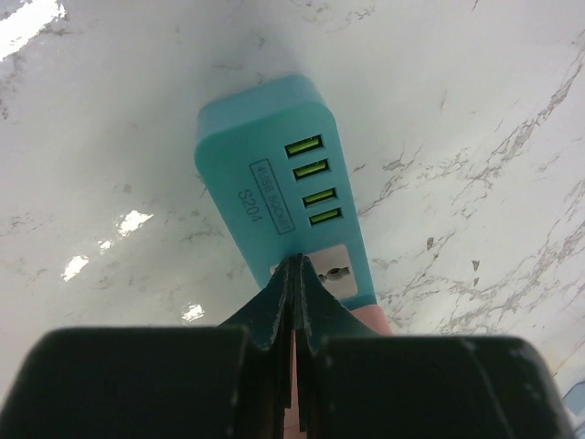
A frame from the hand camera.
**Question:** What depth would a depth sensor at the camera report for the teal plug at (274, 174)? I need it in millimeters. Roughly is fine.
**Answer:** 125 millimeters

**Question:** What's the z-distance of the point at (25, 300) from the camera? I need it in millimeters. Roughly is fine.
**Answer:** 147 millimeters

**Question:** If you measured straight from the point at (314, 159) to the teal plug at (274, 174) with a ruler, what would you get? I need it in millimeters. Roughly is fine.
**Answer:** 15 millimeters

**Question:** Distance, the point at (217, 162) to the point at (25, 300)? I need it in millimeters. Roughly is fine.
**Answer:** 106 millimeters

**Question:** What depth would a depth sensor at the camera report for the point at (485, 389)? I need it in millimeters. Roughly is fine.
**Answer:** 31 millimeters

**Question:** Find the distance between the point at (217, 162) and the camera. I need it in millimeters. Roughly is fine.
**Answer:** 117 millimeters

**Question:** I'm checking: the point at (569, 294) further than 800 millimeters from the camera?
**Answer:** No

